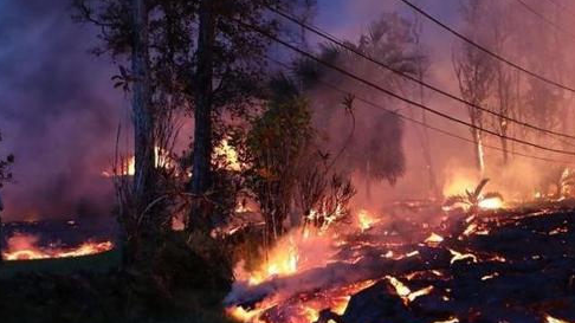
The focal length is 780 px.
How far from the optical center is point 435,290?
1331cm

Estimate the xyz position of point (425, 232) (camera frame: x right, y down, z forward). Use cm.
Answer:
(386, 198, 2164)

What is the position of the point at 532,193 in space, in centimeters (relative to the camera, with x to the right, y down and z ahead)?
(1747, 229, 5441)

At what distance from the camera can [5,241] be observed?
29743 millimetres

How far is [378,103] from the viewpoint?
55180 mm

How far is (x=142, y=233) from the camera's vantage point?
50.9ft

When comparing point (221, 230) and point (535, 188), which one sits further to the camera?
point (535, 188)

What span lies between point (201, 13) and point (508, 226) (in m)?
10.7

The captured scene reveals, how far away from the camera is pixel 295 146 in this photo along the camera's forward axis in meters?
18.5

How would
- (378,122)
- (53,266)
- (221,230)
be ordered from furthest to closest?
(378,122)
(221,230)
(53,266)

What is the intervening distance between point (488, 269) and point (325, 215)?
555cm

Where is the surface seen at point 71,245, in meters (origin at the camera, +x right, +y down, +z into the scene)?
(-8.22, 3.18, 30.65)

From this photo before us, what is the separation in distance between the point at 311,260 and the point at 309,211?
134 centimetres

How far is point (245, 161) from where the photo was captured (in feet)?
63.3

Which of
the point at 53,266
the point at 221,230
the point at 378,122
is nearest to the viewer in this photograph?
the point at 53,266

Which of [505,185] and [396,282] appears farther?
[505,185]

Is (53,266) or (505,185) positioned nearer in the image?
(53,266)

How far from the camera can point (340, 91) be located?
151ft

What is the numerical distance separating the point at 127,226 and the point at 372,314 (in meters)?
5.37

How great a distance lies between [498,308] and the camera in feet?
38.3

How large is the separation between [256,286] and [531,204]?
3117 centimetres

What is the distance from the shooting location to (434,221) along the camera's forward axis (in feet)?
84.1

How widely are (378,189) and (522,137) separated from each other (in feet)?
45.1
